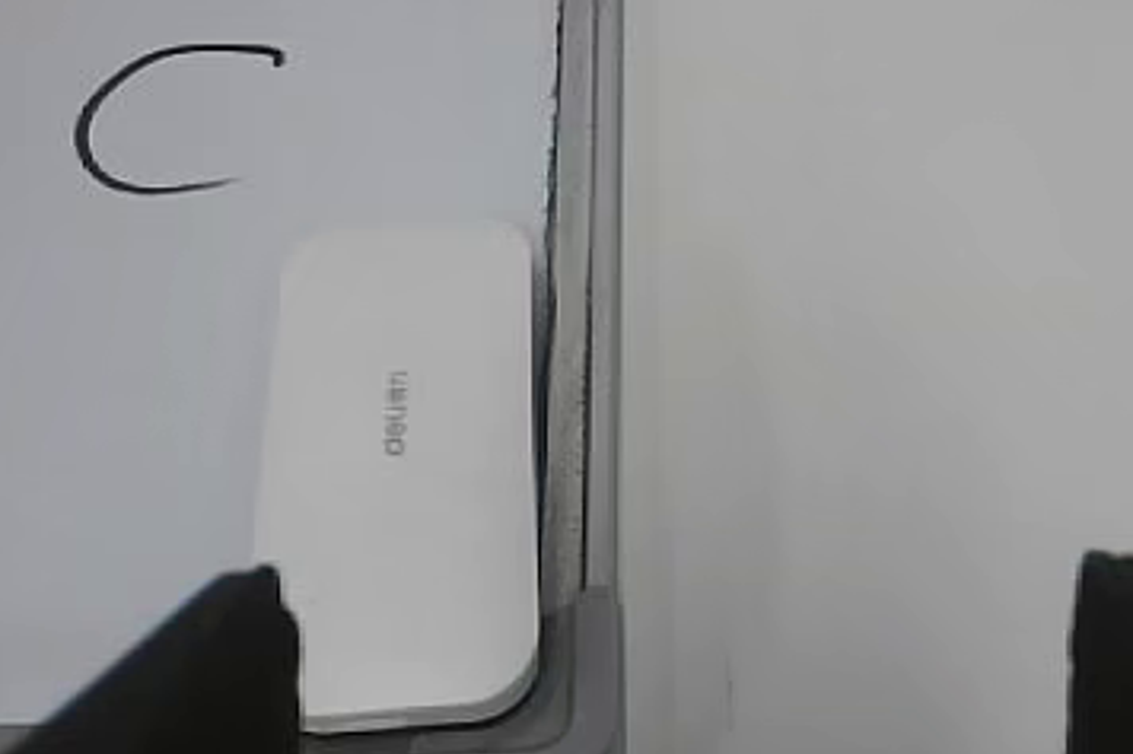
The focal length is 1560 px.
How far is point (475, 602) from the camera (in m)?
0.330
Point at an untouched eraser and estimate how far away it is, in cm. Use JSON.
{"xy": [393, 504], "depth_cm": 34.8}
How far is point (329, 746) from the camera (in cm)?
33.2
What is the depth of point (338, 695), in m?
0.317
